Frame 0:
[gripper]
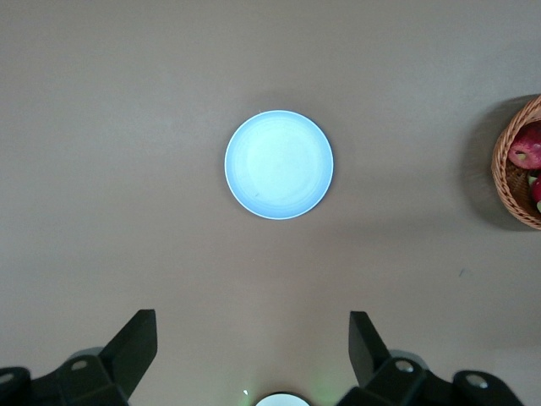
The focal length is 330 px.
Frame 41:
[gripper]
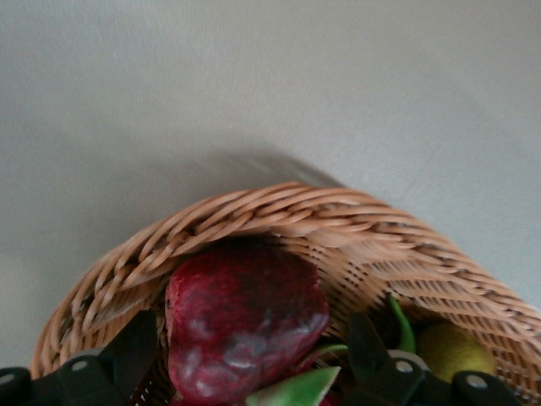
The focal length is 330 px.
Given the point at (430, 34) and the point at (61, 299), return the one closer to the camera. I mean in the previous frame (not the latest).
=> the point at (430, 34)
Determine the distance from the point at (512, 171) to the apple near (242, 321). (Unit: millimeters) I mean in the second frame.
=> 202 mm
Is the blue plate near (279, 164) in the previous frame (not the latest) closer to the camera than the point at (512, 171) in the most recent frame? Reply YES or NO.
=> NO
